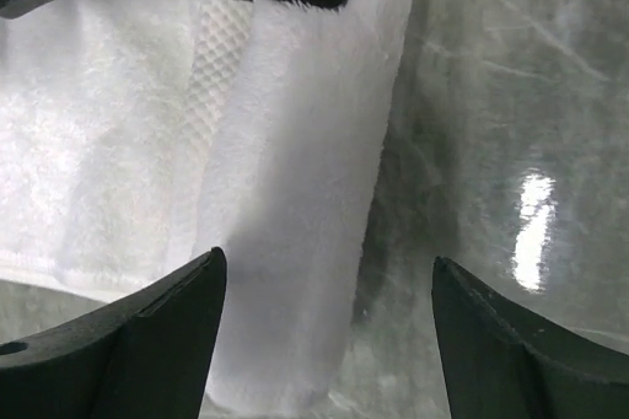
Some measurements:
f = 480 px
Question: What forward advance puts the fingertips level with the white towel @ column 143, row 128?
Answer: roughly 81 millimeters

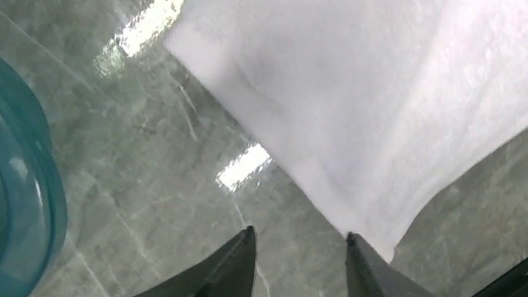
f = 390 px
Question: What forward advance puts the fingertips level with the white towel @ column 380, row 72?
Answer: roughly 125 millimeters

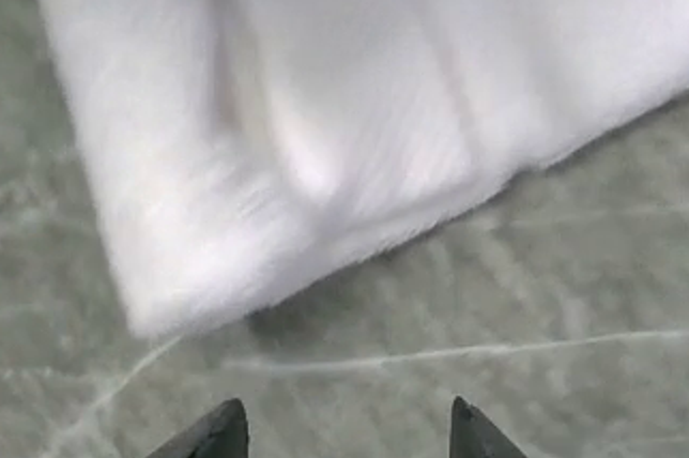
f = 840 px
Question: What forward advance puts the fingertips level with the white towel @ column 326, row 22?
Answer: roughly 150 millimeters

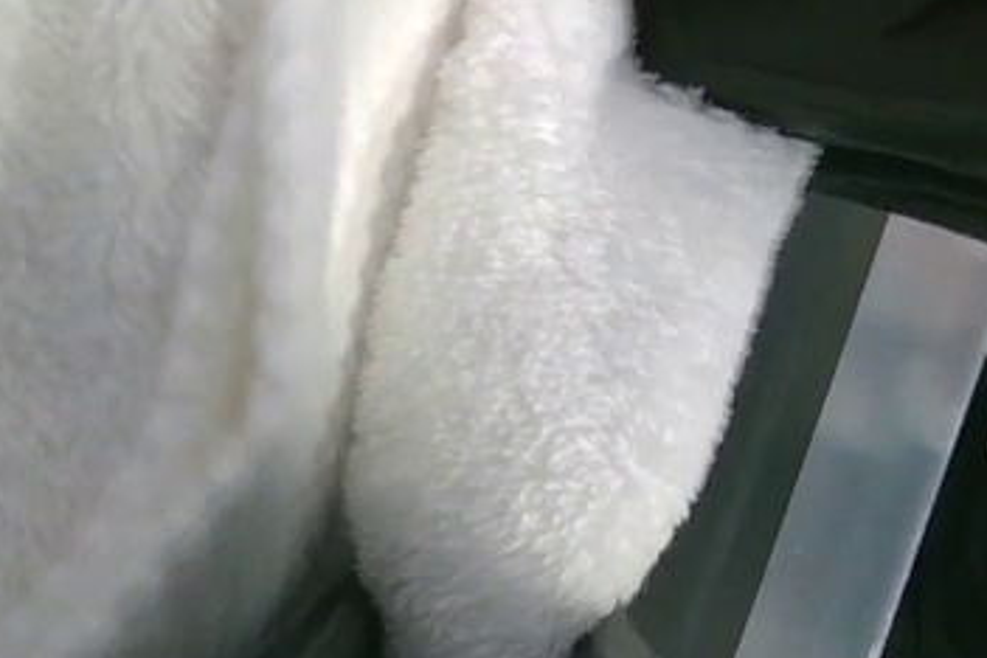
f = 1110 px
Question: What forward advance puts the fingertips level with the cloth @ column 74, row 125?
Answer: roughly 15 millimeters

